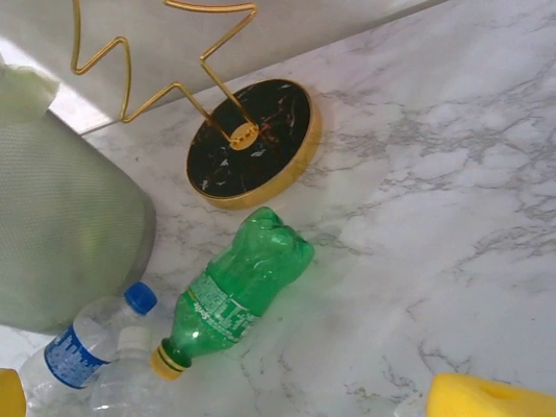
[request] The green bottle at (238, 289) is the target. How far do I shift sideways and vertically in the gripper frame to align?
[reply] right: 1.0 centimetres, then down: 9.4 centimetres
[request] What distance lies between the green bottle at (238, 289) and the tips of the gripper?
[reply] 21.5 centimetres
